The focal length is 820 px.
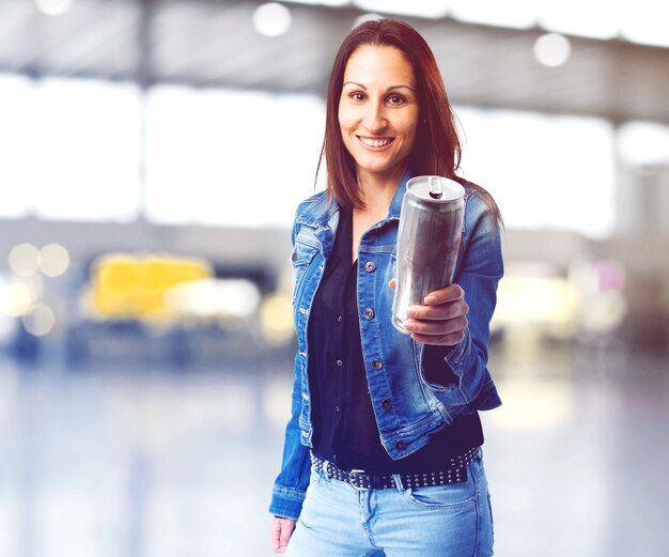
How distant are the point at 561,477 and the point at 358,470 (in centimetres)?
413

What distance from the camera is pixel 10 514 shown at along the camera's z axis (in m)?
4.07

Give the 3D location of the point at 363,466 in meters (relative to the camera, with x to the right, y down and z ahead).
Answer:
(0.04, 0.29, 1.26)

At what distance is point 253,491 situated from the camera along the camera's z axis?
15.0 feet

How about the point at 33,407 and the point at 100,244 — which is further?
the point at 100,244

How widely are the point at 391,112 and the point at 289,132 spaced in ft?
52.6

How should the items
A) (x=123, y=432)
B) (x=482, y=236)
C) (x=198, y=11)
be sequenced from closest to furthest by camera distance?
1. (x=482, y=236)
2. (x=123, y=432)
3. (x=198, y=11)

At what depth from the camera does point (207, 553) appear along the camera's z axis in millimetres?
3576

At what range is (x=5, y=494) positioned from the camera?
4.44 meters

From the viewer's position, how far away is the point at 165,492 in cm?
455

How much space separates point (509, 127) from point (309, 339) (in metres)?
17.6

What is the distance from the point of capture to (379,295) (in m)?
1.25

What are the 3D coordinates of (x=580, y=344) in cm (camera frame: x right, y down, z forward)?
(448, 120, 1499)

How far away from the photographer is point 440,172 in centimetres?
128

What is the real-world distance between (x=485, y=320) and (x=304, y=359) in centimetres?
32

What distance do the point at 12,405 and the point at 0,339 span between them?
7145 mm

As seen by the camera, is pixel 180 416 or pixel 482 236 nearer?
pixel 482 236

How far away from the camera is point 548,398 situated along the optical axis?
8.85 metres

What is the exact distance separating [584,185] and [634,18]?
4.25 m

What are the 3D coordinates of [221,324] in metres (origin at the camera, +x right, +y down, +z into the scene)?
(-1.91, 0.78, 13.98)

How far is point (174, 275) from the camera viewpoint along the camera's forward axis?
47.1 feet

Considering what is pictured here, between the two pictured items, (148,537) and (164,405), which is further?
(164,405)

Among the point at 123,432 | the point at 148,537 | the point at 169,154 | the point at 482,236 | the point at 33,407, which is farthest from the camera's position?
the point at 169,154
